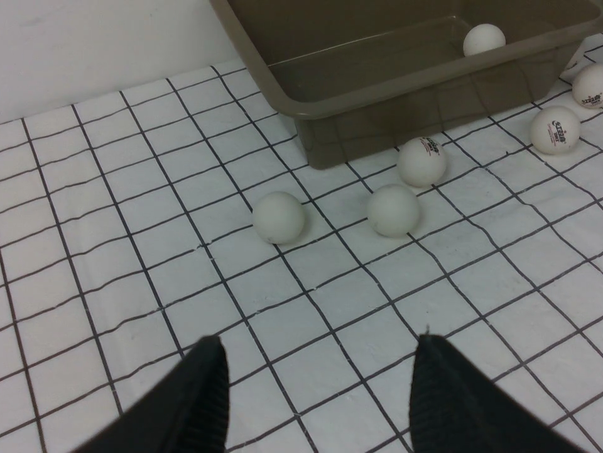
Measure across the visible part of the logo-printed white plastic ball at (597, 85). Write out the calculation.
Physical size ≈ 3.9 cm
Edge pixels: (597, 63), (597, 107)
Size in pixels = 107 − 63 = 44 px
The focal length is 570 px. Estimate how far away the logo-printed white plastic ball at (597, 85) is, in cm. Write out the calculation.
Depth = focal length × physical size ÷ size in pixels = 570 × 3.9 ÷ 44 = 50.5 cm
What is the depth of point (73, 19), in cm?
51.5
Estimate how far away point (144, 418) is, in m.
0.082
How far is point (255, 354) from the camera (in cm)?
38.1
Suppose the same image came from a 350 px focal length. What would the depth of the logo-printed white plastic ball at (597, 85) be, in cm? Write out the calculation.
Depth = focal length × physical size ÷ size in pixels = 350 × 3.9 ÷ 44 = 31.0 cm
